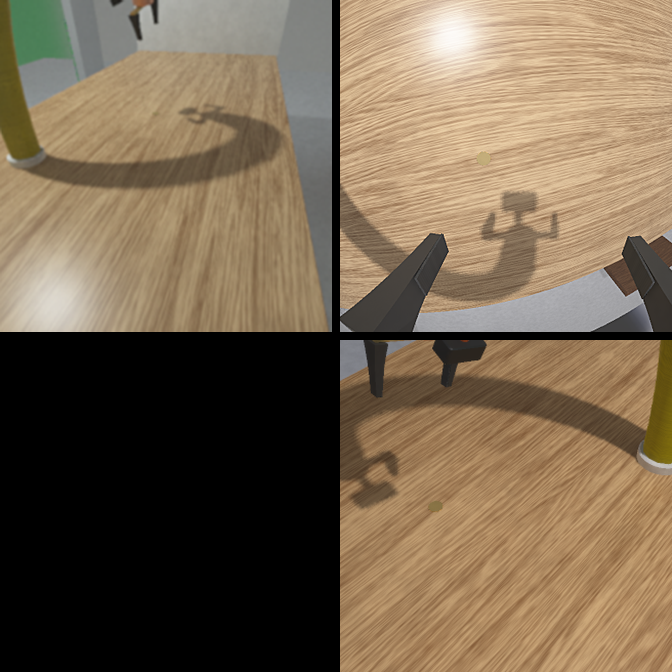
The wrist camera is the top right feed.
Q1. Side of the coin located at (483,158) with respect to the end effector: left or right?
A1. Left

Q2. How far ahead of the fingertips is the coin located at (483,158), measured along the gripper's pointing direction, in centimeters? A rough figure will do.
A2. 24 cm

